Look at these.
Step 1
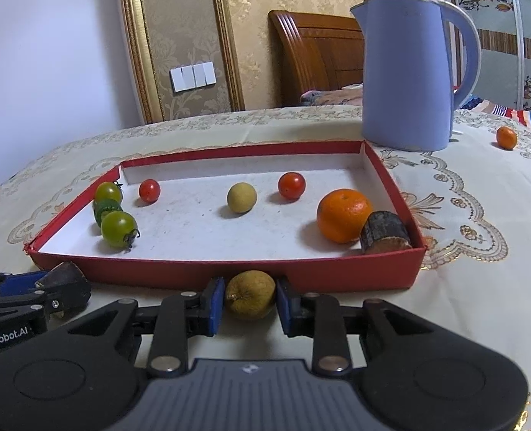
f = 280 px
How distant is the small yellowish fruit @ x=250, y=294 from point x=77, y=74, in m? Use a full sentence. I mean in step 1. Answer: The actual distance between point x=77, y=74 and the small yellowish fruit @ x=250, y=294 is close to 1.074 m.
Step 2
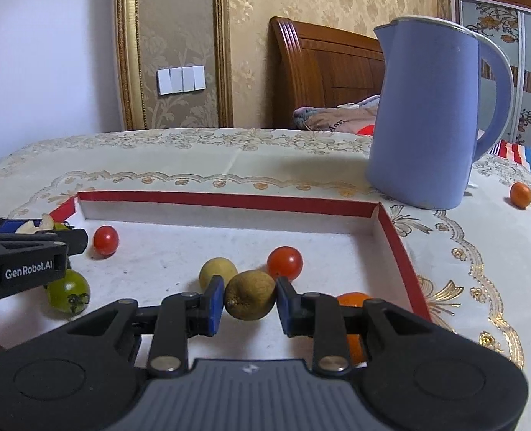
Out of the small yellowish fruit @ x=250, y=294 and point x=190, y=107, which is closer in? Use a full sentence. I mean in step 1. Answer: In the comparison between the small yellowish fruit @ x=250, y=294 and point x=190, y=107, the closer to the camera is the small yellowish fruit @ x=250, y=294.
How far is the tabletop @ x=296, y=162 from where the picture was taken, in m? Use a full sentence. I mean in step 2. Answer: The range from the camera to the tabletop @ x=296, y=162 is 0.424 m.
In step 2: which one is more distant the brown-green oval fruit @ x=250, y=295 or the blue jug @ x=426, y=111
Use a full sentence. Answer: When the brown-green oval fruit @ x=250, y=295 and the blue jug @ x=426, y=111 are compared by camera distance, the farther is the blue jug.
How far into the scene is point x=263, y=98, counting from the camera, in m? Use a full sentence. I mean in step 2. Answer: The picture puts point x=263, y=98 at a depth of 1.158 m.
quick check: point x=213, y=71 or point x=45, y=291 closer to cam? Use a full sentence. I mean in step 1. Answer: Comparing point x=213, y=71 with point x=45, y=291, the nearer to the camera is point x=45, y=291.
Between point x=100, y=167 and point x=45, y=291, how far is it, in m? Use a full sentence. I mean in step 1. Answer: A string stretched from point x=45, y=291 to point x=100, y=167 would measure 0.392 m.
